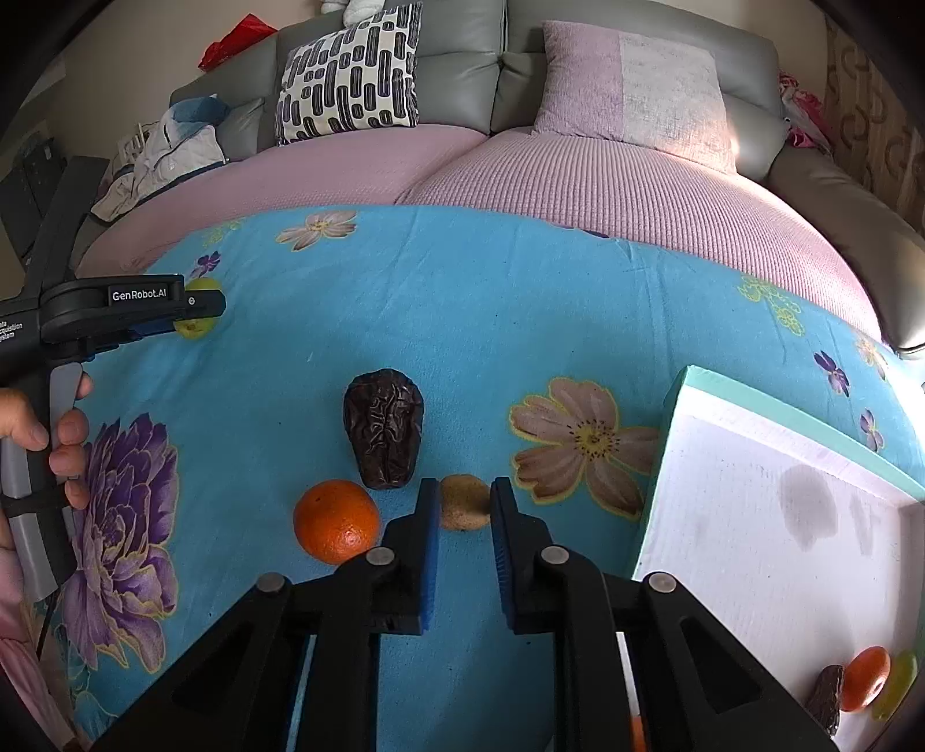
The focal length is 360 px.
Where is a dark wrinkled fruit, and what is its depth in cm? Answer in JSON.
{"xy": [383, 427], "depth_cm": 14.9}
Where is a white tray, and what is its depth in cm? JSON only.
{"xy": [752, 521], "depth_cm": 12.1}
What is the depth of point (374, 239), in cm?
28.1
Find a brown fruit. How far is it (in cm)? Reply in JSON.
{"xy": [464, 502], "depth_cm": 12.8}
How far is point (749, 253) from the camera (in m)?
0.269
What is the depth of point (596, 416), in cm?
17.0
